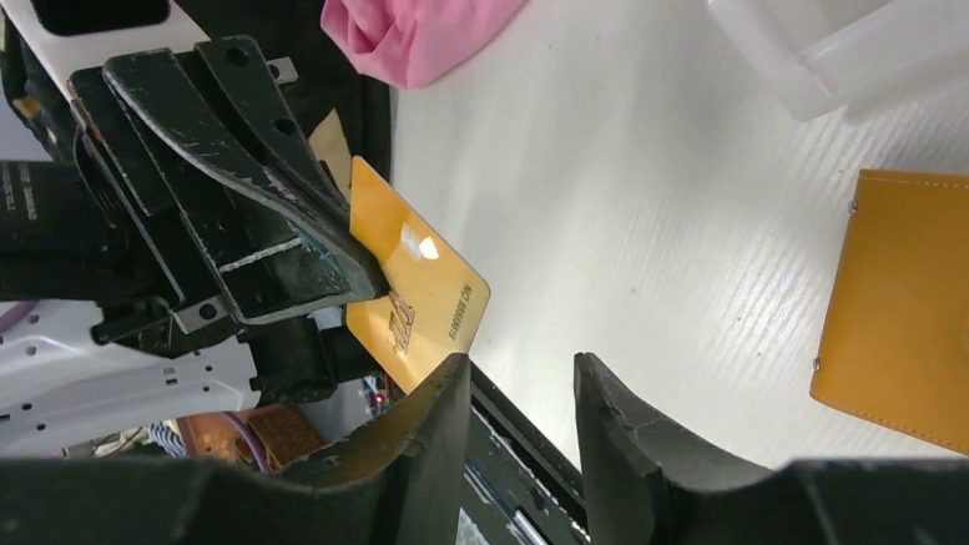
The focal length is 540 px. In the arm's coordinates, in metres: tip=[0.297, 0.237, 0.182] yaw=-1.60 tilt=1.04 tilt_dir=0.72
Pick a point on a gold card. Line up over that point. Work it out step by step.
Gold card: pixel (418, 281)
Where the gripper would land: (790, 289)
Offset right in the image ≈ -0.025 m
Offset up in the image ≈ 0.021 m
Image right, in the arm's axes = (cos(yaw), sin(yaw)) = (cos(-1.60), sin(-1.60)) = (-0.029, -1.000)
Image up, in the arm's axes = (-sin(yaw), cos(yaw)) = (1.000, -0.029)
Move = offset right × image right + offset up × image up = -0.025 × (-0.029, -1.000) + 0.021 × (1.000, -0.029) = (0.022, 0.024) m
Goal = tip + move = (0.297, 0.237) + (0.022, 0.024) = (0.319, 0.261) m
Distance to move = √(0.022² + 0.024²) = 0.033 m
Lined up before the move (within 0.02 m)? 0.033 ≥ 0.02, so no
